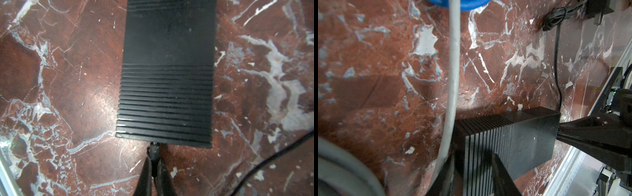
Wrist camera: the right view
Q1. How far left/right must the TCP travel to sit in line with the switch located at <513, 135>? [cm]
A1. 3.8 cm right.

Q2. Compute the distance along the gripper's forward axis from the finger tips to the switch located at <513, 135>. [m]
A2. 0.016 m.

